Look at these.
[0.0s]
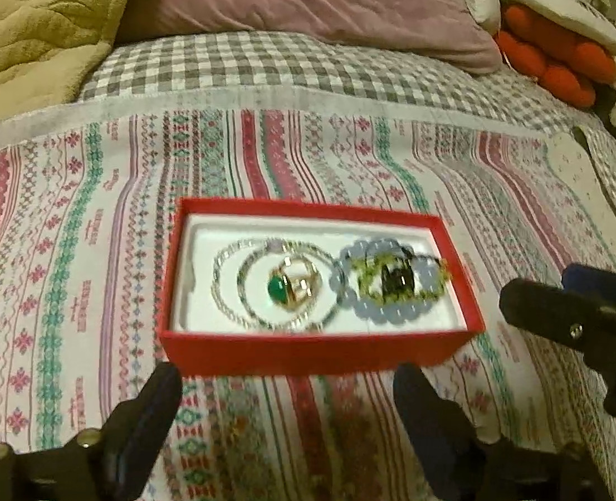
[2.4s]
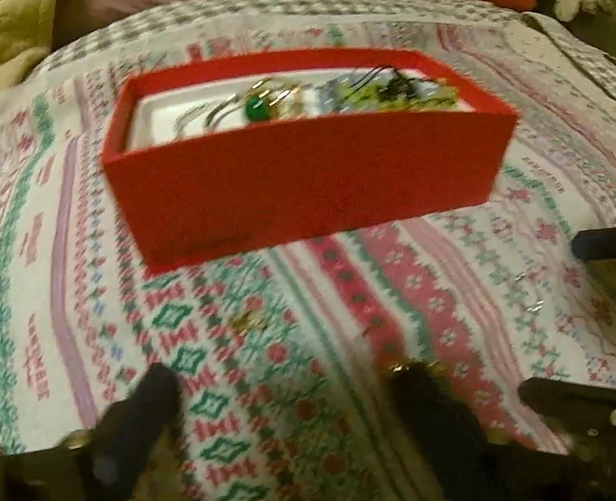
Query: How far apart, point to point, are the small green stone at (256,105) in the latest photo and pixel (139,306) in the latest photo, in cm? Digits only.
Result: 9.4
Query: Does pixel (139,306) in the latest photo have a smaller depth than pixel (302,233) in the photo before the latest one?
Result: yes
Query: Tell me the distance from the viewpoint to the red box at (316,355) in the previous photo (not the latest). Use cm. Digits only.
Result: 17.4
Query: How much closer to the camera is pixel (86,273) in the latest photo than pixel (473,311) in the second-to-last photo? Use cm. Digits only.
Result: 6.2
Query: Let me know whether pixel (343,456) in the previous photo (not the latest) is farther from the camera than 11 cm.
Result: yes
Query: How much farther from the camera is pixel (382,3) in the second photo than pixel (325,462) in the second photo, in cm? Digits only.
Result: 31.9
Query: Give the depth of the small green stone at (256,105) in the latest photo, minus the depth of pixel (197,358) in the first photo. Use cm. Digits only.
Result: -3.0
